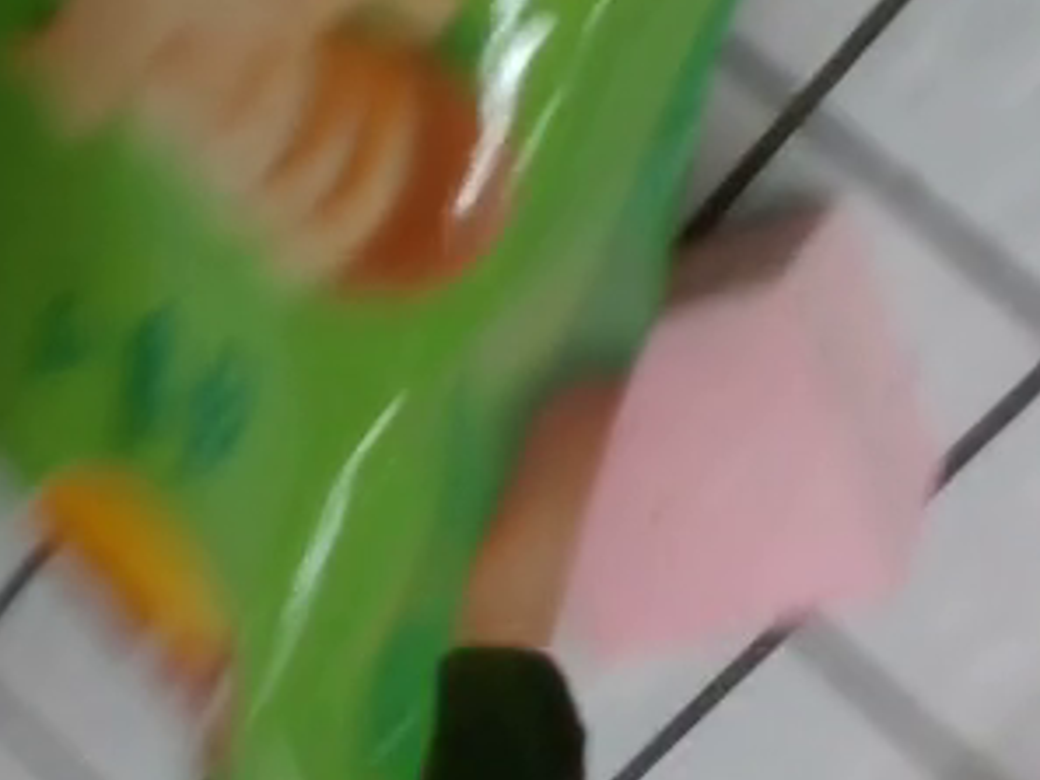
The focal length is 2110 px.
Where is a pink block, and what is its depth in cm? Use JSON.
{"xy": [772, 456], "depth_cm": 21.2}
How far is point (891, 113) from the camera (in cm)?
23.3
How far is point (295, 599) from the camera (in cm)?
18.2
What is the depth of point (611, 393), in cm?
20.4
